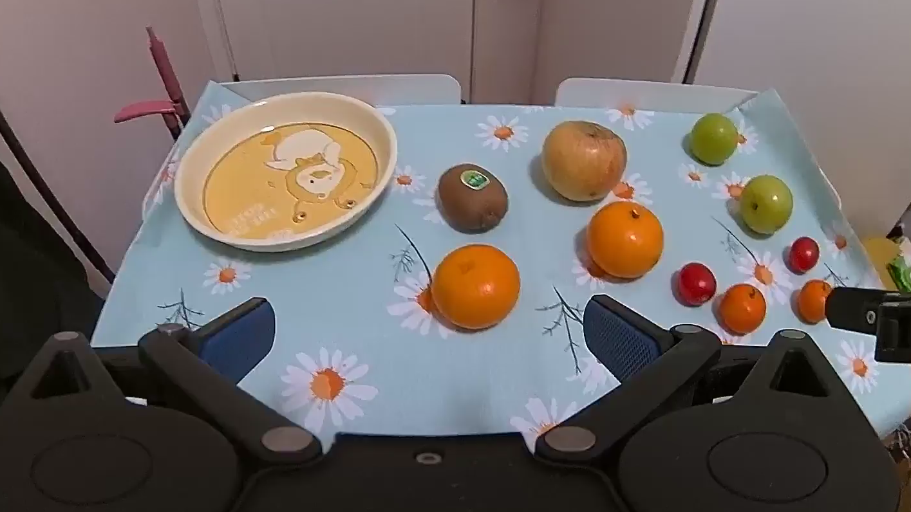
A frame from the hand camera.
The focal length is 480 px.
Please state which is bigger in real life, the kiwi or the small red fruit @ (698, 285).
The kiwi
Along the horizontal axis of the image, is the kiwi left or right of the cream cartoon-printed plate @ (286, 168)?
Right
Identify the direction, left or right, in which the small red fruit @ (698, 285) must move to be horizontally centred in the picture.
Left
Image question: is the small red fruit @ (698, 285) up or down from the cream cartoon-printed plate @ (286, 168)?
Down
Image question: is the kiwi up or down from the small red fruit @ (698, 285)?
Up
